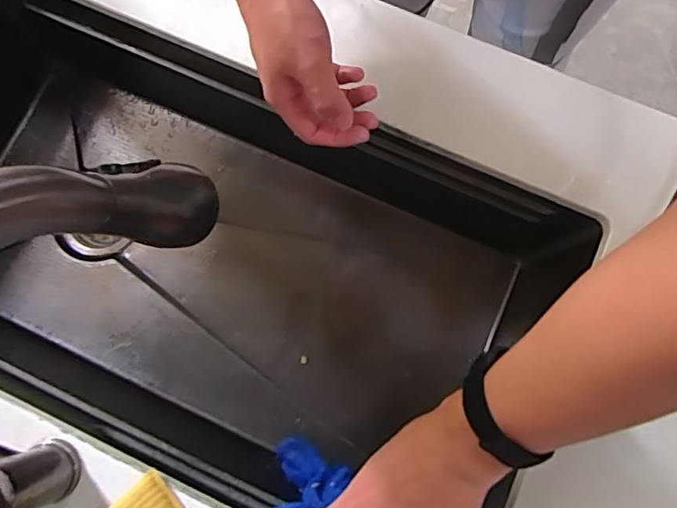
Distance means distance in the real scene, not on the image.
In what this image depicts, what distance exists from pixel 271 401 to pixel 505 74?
452 mm

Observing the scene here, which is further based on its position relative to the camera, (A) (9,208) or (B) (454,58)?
(B) (454,58)

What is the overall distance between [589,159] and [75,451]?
0.516m

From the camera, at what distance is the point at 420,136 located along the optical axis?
522mm

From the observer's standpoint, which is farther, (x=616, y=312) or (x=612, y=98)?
(x=612, y=98)

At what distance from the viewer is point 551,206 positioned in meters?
0.537

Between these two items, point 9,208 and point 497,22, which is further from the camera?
point 497,22

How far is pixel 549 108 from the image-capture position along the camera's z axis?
0.515m

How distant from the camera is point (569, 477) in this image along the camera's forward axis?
0.452 m

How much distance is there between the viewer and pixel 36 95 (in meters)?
0.728

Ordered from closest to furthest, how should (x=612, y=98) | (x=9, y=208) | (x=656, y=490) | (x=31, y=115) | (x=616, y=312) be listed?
(x=9, y=208) < (x=616, y=312) < (x=656, y=490) < (x=612, y=98) < (x=31, y=115)

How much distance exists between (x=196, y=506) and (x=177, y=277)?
31.2 centimetres

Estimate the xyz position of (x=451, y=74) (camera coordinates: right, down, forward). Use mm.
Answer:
(110, -176, 532)

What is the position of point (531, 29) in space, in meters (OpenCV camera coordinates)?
(0.227, -0.265, 0.640)

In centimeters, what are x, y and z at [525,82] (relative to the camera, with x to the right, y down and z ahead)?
(17.9, -16.5, 52.2)

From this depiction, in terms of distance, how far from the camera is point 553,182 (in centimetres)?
50.4

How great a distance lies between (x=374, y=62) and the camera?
0.535 meters

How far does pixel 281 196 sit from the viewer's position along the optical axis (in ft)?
2.409

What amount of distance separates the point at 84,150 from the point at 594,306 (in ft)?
2.194

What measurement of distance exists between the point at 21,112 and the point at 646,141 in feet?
2.418

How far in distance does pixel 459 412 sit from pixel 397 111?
0.917ft

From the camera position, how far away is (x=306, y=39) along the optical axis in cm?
39.1

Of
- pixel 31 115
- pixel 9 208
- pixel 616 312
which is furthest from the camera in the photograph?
pixel 31 115
